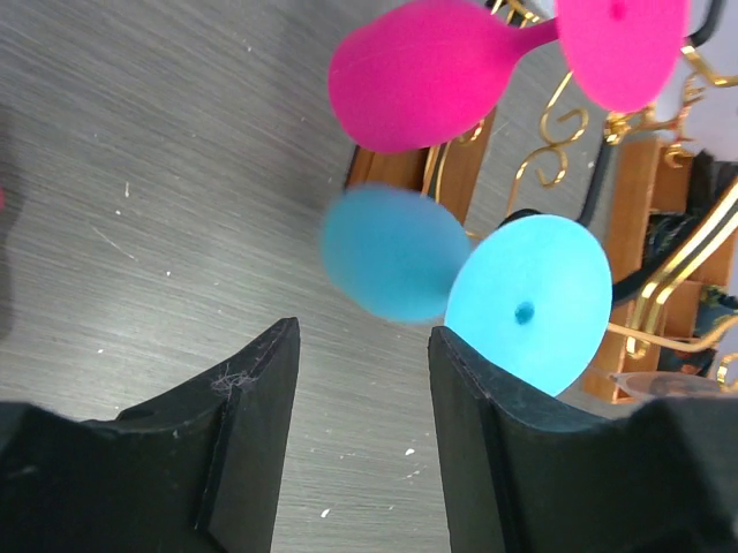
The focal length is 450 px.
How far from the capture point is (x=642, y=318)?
226 mm

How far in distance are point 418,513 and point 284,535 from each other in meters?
0.156

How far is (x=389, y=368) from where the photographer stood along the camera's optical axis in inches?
18.03

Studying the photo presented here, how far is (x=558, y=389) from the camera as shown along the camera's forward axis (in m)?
0.176

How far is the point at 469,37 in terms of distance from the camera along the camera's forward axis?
20.8cm

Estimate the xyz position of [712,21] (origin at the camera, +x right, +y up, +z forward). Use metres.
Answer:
(0.180, 0.135, 0.235)

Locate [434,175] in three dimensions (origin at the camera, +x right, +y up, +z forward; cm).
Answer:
(6.1, 9.7, 42.6)

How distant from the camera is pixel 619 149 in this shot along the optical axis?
0.602 metres

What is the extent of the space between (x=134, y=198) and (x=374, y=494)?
14.26 inches

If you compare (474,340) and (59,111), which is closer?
(474,340)

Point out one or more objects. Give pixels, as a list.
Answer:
- blue wine glass (392, 267)

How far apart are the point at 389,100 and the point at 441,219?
7.0cm

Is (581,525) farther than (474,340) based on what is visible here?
No

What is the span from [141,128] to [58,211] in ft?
0.265

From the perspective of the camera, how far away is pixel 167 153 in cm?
33.5

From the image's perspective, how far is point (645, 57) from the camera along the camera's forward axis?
0.552ft

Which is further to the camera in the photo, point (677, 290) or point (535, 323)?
point (677, 290)

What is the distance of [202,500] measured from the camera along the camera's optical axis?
6.5 cm
